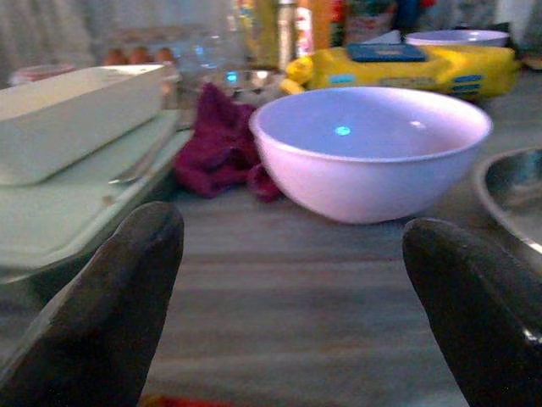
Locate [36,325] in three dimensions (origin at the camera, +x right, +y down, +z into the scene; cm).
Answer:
(-4.0, 2.1, 5.7)

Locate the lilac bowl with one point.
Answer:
(373, 153)

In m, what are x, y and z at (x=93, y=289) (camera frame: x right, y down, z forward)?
(-0.032, 0.015, 0.060)

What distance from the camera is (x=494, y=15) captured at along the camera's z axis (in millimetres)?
576

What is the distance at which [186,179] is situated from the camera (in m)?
0.260

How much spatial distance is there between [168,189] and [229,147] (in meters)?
0.058

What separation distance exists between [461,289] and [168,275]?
6.8 cm

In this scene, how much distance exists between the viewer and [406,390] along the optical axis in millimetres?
135

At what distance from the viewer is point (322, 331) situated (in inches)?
6.26

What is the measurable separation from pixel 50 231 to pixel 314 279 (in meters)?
0.155

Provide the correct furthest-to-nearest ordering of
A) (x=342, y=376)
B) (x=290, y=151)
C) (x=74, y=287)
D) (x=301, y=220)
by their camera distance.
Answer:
(x=301, y=220) > (x=290, y=151) > (x=342, y=376) > (x=74, y=287)

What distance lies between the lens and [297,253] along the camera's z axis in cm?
20.4

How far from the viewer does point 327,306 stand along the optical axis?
0.558 ft

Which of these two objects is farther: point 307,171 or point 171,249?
point 307,171

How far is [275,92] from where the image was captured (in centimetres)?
41.9

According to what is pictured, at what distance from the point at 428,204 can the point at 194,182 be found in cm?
16.2

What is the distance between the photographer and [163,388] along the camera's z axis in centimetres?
14.3

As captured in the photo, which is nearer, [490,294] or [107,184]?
[490,294]
